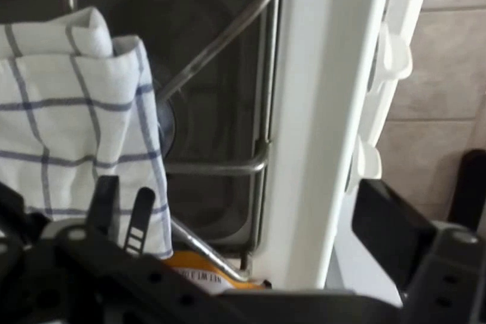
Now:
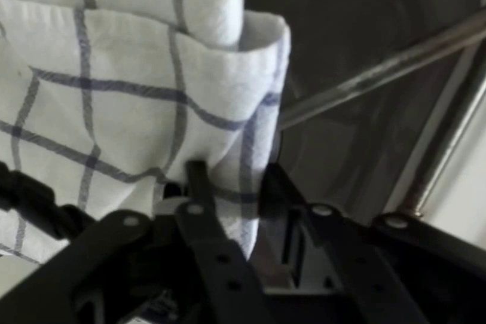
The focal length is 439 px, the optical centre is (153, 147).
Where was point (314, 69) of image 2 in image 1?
[179, 62]
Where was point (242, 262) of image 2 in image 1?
on the gripper
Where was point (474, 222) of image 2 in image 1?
[302, 137]
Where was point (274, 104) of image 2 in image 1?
[151, 91]
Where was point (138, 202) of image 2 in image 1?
[83, 180]
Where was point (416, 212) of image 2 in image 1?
[266, 140]
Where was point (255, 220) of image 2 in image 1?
[162, 168]
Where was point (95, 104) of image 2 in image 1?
[37, 119]
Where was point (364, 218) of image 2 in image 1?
[243, 154]
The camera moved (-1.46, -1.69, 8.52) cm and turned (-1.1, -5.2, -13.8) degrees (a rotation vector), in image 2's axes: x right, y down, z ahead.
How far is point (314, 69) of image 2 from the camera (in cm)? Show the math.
In image 1: (179, 62)
Lens distortion: small
With the camera's turn undone = (179, 62) rotated by (1.1, 5.2, 13.8) degrees = (240, 66)
Disparity in x = 240 - 314 = -74 px
Pixels from centre = 240 - 153 = 87 px
Depth = (focal length * move right - pixels from centre * move ahead) / disparity = (439 * (-1.46) - 87 * 8.52) / (-74) = (-640.94 - 741.24) / (-74) = -1382.18 / (-74) = 18.7 cm
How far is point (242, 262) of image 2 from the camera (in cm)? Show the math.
In image 1: it moves with the camera, so can't triangulate
Depth ~ 9.6 cm
